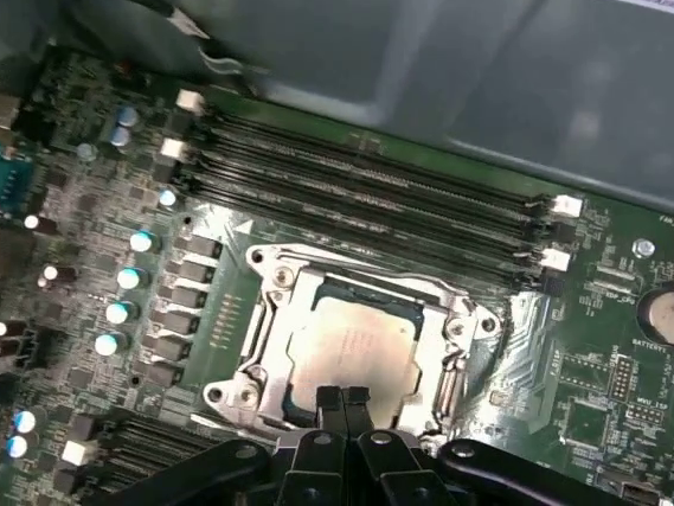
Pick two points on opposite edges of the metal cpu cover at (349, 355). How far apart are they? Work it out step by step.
Actual span ≈ 8.5 cm
Edge pixels: (248, 330), (465, 385)
Apparent span = √((465 - 248)² + (385 - 330)²) = 224 px
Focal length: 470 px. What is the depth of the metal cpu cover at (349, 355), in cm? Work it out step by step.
Distance from the camera = focal length · actual span / apparent span = 470 · 8.5 / 224 = 17.8 cm
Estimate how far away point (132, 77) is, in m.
0.19
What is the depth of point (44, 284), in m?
0.19
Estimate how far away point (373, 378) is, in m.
0.17
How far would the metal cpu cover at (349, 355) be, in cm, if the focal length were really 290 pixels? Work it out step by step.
Distance from the camera = focal length · actual span / apparent span = 290 · 8.5 / 224 = 11.0 cm
